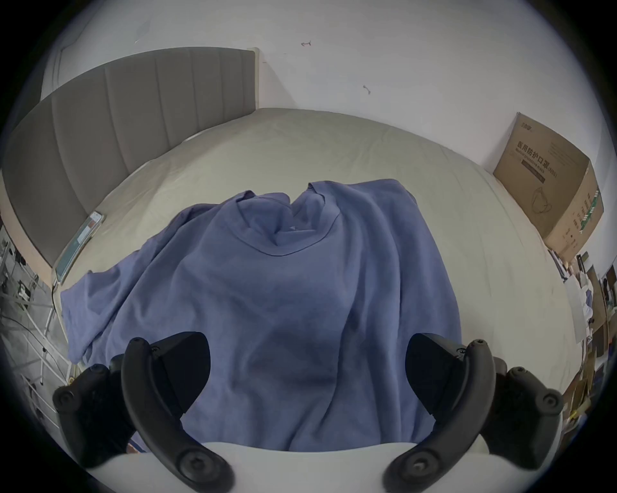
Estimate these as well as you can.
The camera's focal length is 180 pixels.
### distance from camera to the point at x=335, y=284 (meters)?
The range from the camera to the point at x=335, y=284 is 0.163 meters.

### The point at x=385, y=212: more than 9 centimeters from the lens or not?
yes

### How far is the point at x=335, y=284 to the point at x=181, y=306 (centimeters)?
In the real scene, the point at x=335, y=284 and the point at x=181, y=306 are separated by 14.6 centimeters, point to point.

